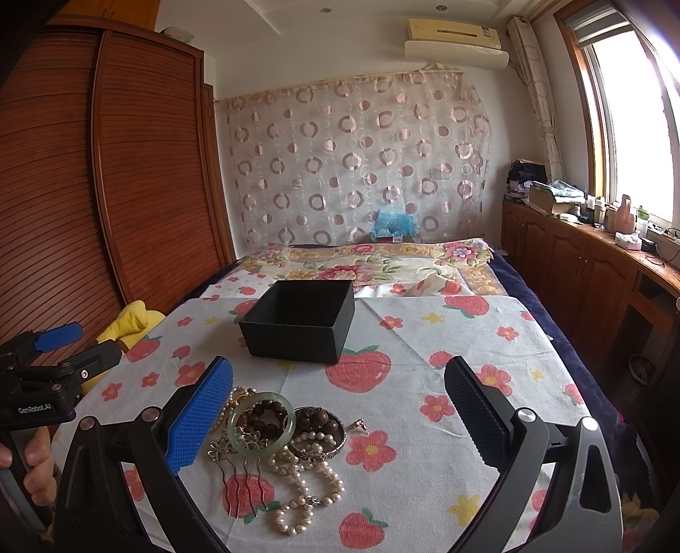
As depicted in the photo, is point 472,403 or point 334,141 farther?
point 334,141

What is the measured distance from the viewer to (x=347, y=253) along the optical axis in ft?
4.83

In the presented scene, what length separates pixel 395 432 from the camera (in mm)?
215

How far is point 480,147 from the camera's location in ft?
5.54

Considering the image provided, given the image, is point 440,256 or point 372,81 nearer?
point 440,256

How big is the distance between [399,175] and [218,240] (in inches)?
57.83

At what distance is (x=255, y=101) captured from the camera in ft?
5.92

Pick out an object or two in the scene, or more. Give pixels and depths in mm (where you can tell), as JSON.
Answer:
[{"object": "pearl necklace", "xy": [306, 494]}, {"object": "silver hair comb", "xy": [245, 481], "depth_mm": 174}, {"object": "pale green bangle", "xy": [260, 423]}, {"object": "open black box", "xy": [300, 328], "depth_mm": 298}, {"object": "cluttered wooden counter", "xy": [595, 255]}]

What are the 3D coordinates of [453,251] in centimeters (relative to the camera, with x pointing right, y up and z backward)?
(62.7, 19.2, -133.0)

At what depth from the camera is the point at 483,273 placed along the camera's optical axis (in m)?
1.10

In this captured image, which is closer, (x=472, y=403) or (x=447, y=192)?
(x=472, y=403)

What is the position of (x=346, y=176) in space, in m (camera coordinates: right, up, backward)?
(0.059, 0.904, -2.024)

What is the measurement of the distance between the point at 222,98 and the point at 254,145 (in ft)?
2.16

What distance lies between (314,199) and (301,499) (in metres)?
2.19

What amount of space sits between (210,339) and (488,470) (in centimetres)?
41.4

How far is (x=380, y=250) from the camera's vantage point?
147.1 cm

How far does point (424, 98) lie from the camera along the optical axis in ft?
5.30

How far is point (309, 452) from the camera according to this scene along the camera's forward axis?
19.9 centimetres
